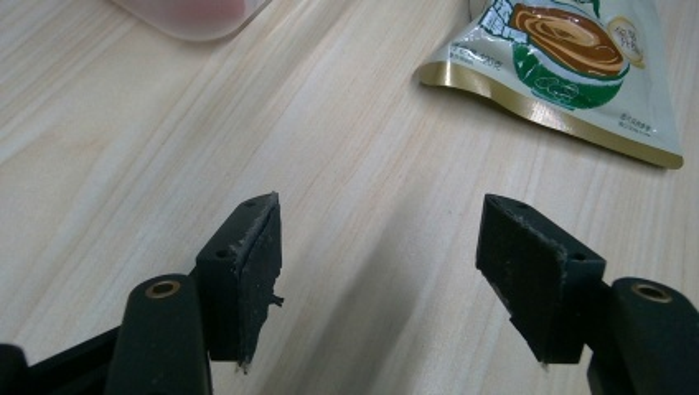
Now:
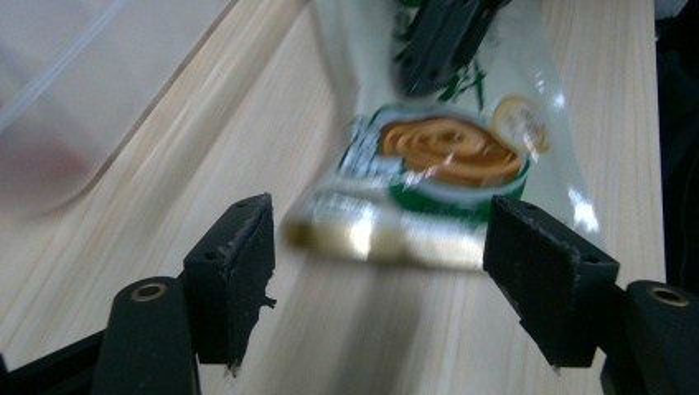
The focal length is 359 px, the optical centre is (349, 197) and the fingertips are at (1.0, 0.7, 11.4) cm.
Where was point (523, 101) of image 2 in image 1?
[629, 24]
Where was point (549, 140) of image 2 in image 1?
[645, 62]
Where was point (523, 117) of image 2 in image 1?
[629, 36]
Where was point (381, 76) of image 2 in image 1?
out of view
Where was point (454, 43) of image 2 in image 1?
out of view
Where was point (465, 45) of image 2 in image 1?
out of view
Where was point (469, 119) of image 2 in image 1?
[590, 18]
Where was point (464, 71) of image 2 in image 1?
out of view
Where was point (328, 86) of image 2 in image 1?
out of view
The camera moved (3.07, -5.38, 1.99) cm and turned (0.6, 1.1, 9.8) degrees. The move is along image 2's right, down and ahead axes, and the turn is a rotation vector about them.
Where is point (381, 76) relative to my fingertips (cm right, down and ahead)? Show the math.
Match in image 1: out of view, so can't triangulate
Estimated depth: about 15.9 cm
Right of the camera = (x - centre x) * depth / focal length = (381 - 349) * 15.9 / 359 = 1.4 cm
Down from the camera = (y - centre y) * depth / focal length = (76 - 197) * 15.9 / 359 = -5.4 cm
Offset = (right, down, depth) - fingertips = (1.4, -5.4, 15.9) - (1.0, 0.7, 11.4) = (0.4, -6.1, 4.5) cm
Between the fingers? no
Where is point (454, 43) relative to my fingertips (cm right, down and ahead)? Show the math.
Match in image 1: out of view, so can't triangulate
Estimated depth: about 14.8 cm
Right of the camera = (x - centre x) * depth / focal length = (454 - 349) * 14.8 / 359 = 4.3 cm
Down from the camera = (y - centre y) * depth / focal length = (43 - 197) * 14.8 / 359 = -6.3 cm
Offset = (right, down, depth) - fingertips = (4.3, -6.3, 14.8) - (1.0, 0.7, 11.4) = (3.3, -7.0, 3.4) cm
Between the fingers? no
